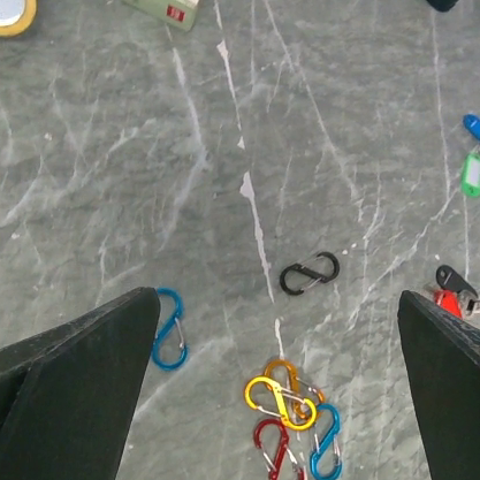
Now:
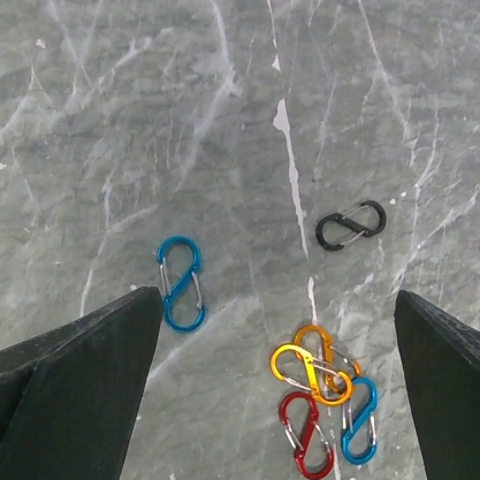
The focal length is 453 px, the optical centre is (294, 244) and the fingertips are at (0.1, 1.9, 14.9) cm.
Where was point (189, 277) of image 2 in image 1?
[172, 323]
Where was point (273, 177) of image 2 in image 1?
[241, 236]
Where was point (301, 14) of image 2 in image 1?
[260, 102]
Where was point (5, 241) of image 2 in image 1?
[17, 297]
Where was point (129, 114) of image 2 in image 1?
[120, 189]
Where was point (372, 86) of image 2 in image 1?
[322, 157]
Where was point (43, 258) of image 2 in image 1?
[48, 311]
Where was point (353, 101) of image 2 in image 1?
[307, 170]
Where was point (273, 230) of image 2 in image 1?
[243, 280]
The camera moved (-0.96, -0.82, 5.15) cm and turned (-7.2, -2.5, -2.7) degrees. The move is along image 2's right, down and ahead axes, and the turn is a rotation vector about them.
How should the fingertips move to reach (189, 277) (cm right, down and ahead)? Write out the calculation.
In image 1: (172, 323)
Lens distortion: small, but there's too little parallax to triangulate reliably
Estimated depth ≈ 24.6 cm
Right of the camera = (x − centre x) × depth / focal length = (189 − 294) × 24.6 / 453 = -5.7 cm
Down from the camera = (y − centre y) × depth / focal length = (277 − 244) × 24.6 / 453 = 1.8 cm
From the fingertips = (right, down, depth) − fingertips = (-5.7, 1.8, 24.6) − (0.1, 1.9, 14.9) = (-5.8, -0.1, 9.7) cm
Between the fingers? no
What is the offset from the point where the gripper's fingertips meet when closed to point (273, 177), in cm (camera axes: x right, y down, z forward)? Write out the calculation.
In image 1: (241, 236)
Lens distortion: small, but there's too little parallax to triangulate reliably
Estimated depth ≈ 27.5 cm
Right of the camera = (x − centre x) × depth / focal length = (273 − 294) × 27.5 / 453 = -1.3 cm
Down from the camera = (y − centre y) × depth / focal length = (177 − 244) × 27.5 / 453 = -4.1 cm
From the fingertips = (right, down, depth) − fingertips = (-1.3, -4.1, 27.5) − (0.1, 1.9, 14.9) = (-1.4, -6.0, 12.6) cm
Between the fingers? no
